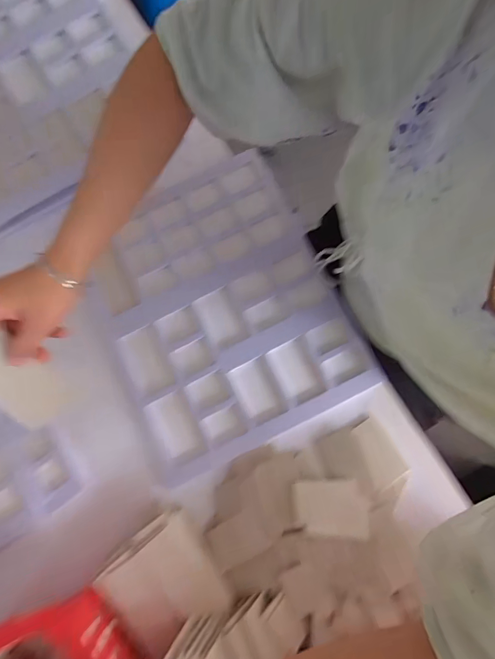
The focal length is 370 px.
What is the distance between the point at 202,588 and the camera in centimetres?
48.0

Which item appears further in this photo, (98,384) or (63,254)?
(98,384)

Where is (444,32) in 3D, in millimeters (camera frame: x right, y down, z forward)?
(106, -160, 201)

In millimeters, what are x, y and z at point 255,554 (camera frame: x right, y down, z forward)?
(11, 296, 488)

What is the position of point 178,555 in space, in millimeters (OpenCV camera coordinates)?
(-94, 306, 503)

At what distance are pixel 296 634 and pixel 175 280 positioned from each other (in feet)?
1.65

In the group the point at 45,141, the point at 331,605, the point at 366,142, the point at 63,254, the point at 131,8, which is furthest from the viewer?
the point at 131,8

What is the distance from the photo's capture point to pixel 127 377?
54.8 centimetres

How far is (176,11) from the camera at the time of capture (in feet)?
0.98

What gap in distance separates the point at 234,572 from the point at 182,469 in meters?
0.15

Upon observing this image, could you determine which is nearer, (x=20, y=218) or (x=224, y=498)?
(x=224, y=498)

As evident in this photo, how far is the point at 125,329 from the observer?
22.27 inches

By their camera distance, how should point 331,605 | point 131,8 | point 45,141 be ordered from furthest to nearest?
1. point 131,8
2. point 45,141
3. point 331,605

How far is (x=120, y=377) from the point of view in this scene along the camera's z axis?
0.55 meters

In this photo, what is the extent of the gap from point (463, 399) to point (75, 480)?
0.51 meters

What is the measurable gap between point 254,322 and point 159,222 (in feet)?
0.75

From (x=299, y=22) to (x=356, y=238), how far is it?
0.600 feet

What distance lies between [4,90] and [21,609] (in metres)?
0.76

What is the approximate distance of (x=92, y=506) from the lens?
21.13 inches

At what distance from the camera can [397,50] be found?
0.726 ft

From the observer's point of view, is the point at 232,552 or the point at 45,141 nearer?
the point at 232,552

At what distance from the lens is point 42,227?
2.020 ft

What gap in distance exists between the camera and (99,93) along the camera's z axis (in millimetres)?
587
